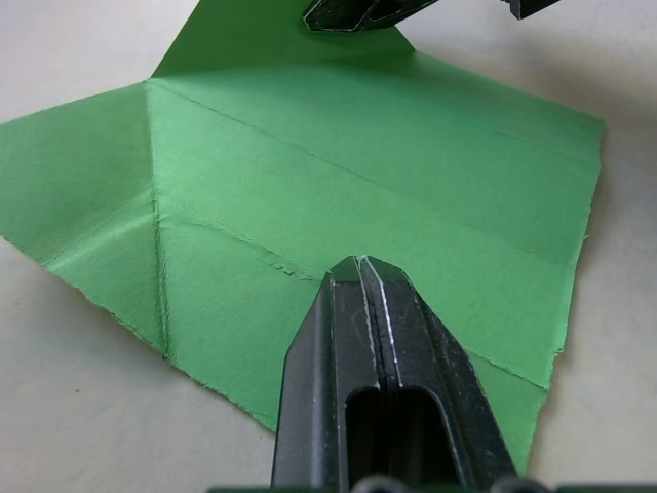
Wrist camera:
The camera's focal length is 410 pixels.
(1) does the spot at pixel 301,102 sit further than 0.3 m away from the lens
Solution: No
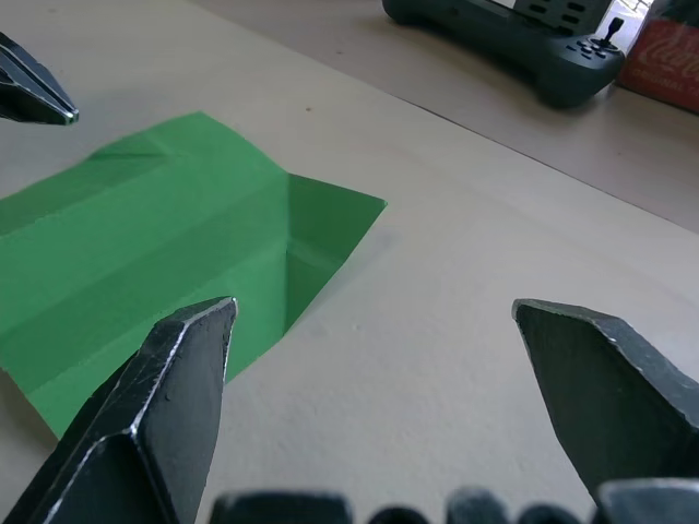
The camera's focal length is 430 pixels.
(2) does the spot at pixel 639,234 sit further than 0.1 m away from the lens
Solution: Yes
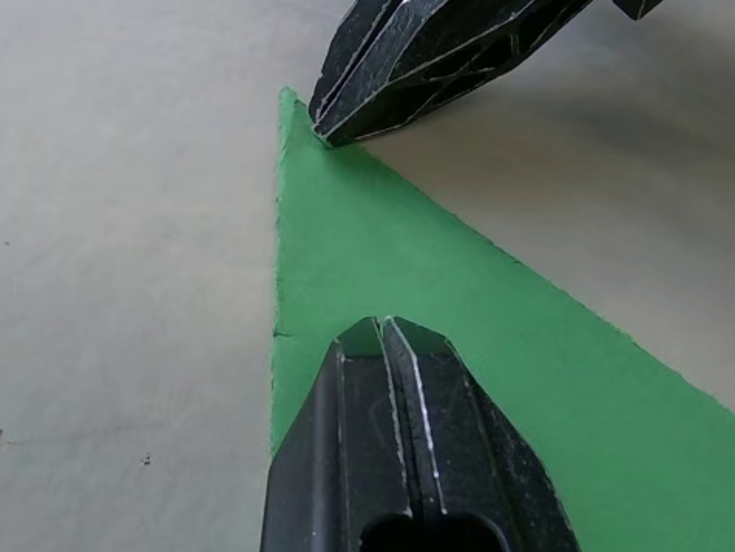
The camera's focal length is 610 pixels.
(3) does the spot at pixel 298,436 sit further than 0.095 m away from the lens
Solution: No
